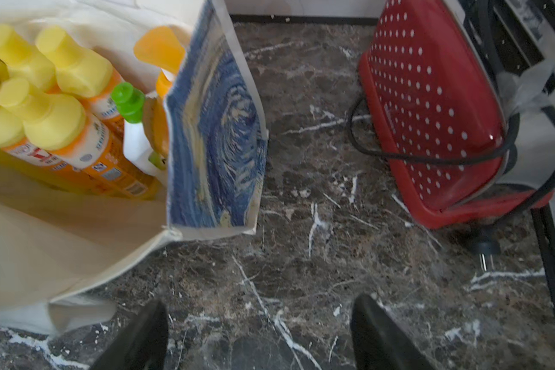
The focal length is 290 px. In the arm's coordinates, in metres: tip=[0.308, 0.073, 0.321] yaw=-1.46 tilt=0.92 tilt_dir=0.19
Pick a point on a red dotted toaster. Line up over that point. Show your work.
Red dotted toaster: pixel (427, 95)
Going straight down, the gripper lands at: (283, 303)
Gap right in the image: about 0.161 m
Gap up in the image: about 0.187 m
Image right, in the arm's axes = (cos(yaw), sin(yaw)) = (cos(-1.46), sin(-1.46)) = (0.111, -0.994)
Image up, in the arm's axes = (-sin(yaw), cos(yaw)) = (0.994, 0.111)
Move = gap right * image right + gap up * image up = 0.161 * (0.111, -0.994) + 0.187 * (0.994, 0.111) = (0.204, -0.139) m
Target = tip + move = (0.308, 0.073) + (0.204, -0.139) = (0.512, -0.066) m
Distance to move = sqrt(0.204^2 + (-0.139)^2) = 0.247 m
Lined up before the move (within 0.02 m)? 0.247 >= 0.02, so no
